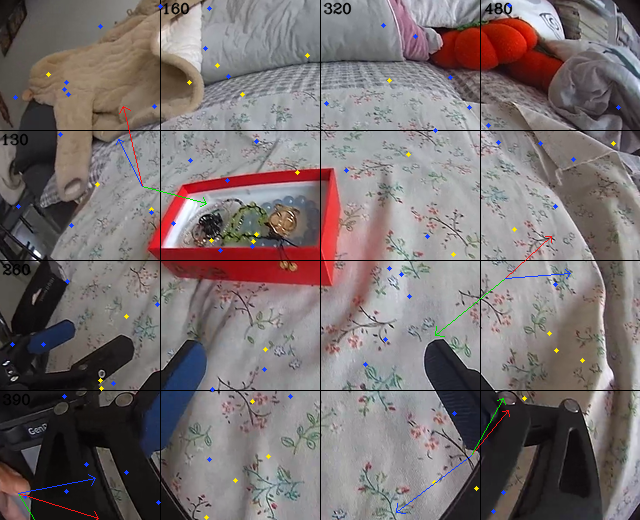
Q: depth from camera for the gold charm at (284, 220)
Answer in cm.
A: 22.8 cm
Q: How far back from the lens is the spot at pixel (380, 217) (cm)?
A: 26.3 cm
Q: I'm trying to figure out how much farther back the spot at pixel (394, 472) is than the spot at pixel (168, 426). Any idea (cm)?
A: 7.1 cm
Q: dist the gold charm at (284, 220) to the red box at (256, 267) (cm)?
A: 4.8 cm
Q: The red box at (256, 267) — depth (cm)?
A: 22.3 cm
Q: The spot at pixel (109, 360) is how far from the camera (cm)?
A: 11.7 cm
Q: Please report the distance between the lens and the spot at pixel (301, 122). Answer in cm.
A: 41.2 cm
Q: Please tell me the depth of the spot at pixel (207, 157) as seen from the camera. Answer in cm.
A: 44.1 cm
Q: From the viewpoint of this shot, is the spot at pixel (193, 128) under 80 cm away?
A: yep
